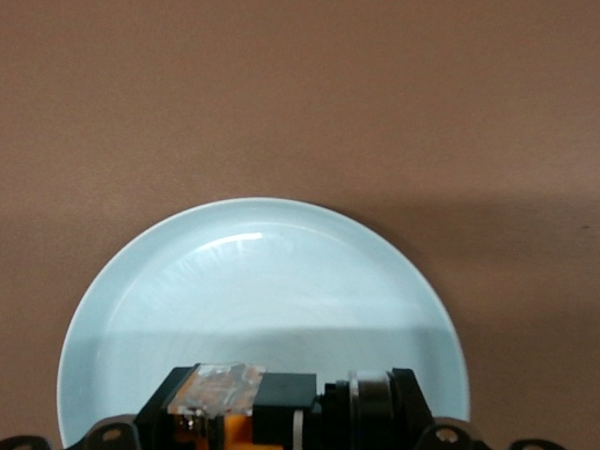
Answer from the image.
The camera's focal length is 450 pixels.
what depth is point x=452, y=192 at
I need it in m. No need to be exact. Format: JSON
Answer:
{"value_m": 0.21}
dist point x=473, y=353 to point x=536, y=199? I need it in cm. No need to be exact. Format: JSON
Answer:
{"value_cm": 8}
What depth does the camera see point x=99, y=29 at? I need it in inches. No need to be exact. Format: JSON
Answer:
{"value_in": 9}
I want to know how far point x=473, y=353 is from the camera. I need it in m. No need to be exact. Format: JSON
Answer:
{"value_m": 0.21}
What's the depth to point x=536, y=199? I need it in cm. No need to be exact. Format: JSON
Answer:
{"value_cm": 21}
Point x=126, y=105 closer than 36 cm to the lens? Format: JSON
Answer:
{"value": true}
